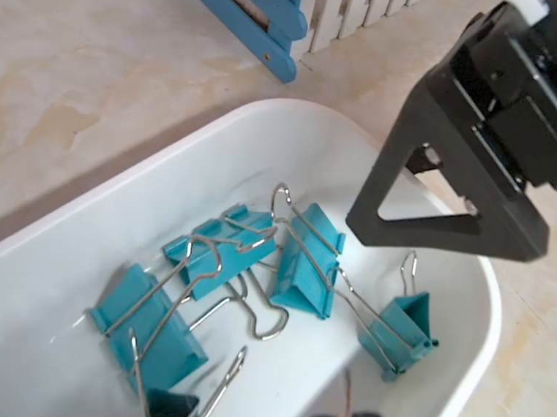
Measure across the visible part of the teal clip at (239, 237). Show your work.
Physical size ~ 5.5 cm
Edges: (182, 272), (271, 219)
Apparent size = sqrt((271 - 182)**2 + (272 - 219)**2) = 104 px
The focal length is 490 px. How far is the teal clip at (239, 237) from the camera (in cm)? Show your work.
Depth = focal length * physical size / apparent size = 490 * 5.5 / 104 = 25.9 cm
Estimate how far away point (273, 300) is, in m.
0.259
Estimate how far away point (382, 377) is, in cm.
25.5
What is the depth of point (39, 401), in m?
0.211
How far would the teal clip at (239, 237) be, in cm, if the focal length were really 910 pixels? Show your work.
Depth = focal length * physical size / apparent size = 910 * 5.5 / 104 = 48.1 cm
